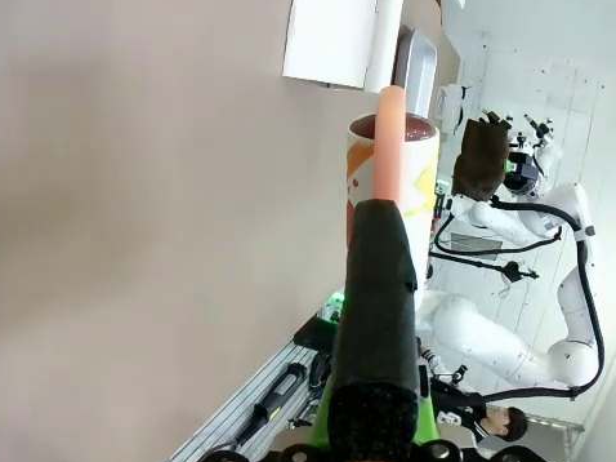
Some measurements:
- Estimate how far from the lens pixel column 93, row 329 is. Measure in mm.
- 275 millimetres
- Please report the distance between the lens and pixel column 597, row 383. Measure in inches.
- 139.4 inches
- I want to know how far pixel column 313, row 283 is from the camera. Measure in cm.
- 65.4 centimetres
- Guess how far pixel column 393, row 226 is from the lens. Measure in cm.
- 14.0 centimetres
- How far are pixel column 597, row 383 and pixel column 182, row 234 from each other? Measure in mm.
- 4423 millimetres
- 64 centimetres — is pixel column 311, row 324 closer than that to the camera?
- no
